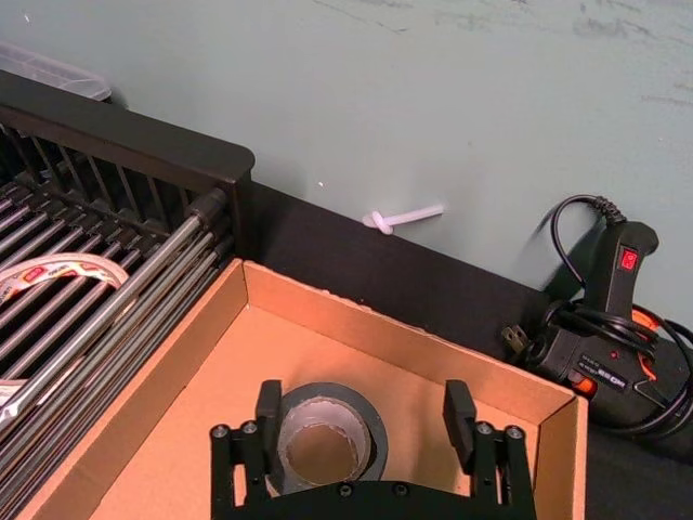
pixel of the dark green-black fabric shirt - Not in the image.
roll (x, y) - [326, 442]
